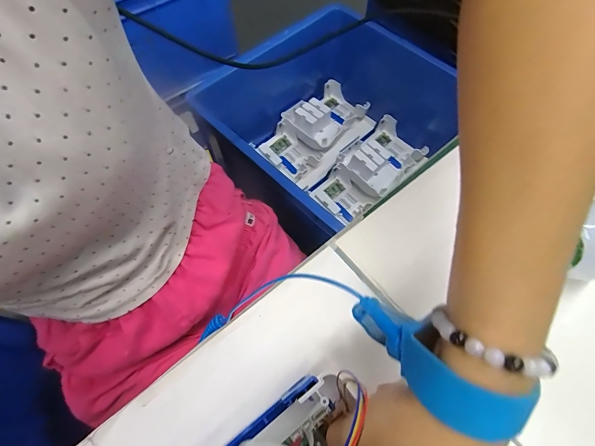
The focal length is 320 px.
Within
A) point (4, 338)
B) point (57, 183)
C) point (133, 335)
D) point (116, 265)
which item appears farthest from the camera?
point (4, 338)

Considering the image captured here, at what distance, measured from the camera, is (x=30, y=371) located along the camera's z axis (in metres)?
0.584

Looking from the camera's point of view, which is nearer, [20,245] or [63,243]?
[20,245]

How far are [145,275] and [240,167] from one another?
30.4 cm

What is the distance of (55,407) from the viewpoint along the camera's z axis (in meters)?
0.568

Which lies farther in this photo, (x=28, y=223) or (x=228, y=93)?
(x=228, y=93)

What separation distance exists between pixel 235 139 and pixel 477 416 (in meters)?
0.485

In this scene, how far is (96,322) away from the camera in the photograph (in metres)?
0.336

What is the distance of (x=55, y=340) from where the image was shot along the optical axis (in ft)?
1.206

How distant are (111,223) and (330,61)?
0.721 m

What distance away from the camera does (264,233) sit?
0.454 meters

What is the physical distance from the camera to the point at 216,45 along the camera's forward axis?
0.838 meters

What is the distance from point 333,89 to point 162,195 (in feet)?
2.251

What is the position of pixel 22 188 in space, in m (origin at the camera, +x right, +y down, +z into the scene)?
(-0.156, -0.020, 0.184)

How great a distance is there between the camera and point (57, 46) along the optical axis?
6.20 inches

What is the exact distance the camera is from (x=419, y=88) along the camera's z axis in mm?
713

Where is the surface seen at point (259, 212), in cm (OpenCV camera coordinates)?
(-5.6, -1.6, 47.7)

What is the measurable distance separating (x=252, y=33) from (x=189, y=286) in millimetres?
819

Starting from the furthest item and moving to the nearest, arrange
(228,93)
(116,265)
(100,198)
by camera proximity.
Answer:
1. (228,93)
2. (116,265)
3. (100,198)

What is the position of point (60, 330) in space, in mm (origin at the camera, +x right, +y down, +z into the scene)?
(-269, 123, 366)

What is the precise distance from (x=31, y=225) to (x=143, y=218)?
107mm

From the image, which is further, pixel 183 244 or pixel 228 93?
pixel 228 93

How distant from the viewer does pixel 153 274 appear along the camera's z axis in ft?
1.100
